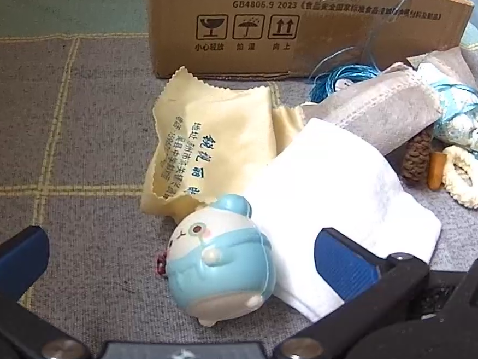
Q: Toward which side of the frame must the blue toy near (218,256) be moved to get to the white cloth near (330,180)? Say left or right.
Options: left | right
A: right
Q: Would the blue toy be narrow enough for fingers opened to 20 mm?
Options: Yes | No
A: No
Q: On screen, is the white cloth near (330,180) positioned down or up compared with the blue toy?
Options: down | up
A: up
